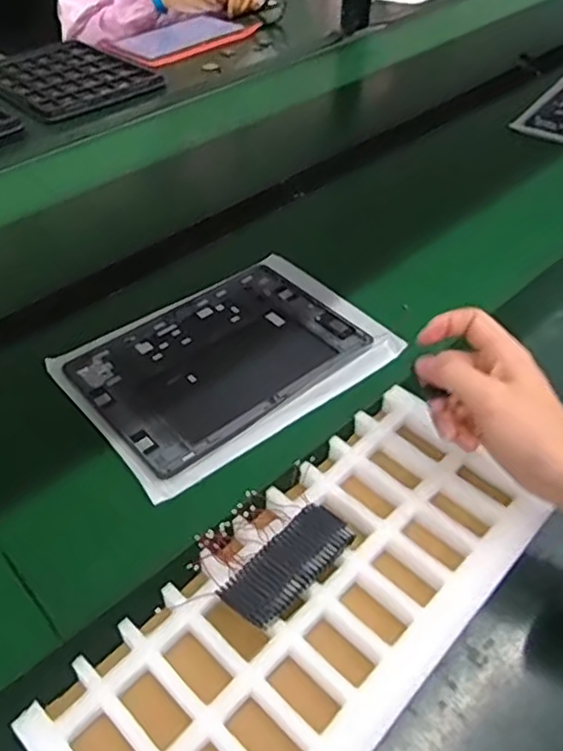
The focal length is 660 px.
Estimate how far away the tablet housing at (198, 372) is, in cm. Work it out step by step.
Edge pixels: (110, 428), (313, 296)
Actual size ≈ 23.5 cm
Size in the image = sqrt((313 - 110)^2 + (428 - 296)^2) = 242 px
Distance = focal length * actual size / size in the image = 660 * 23.5 / 242 = 64.1 cm
